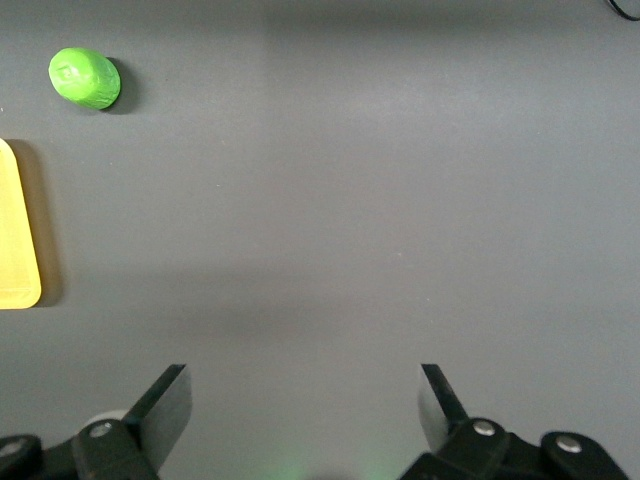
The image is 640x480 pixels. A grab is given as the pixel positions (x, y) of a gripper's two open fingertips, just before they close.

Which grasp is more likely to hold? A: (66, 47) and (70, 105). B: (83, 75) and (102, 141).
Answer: A

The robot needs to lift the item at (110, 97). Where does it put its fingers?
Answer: [[82, 112], [93, 44]]

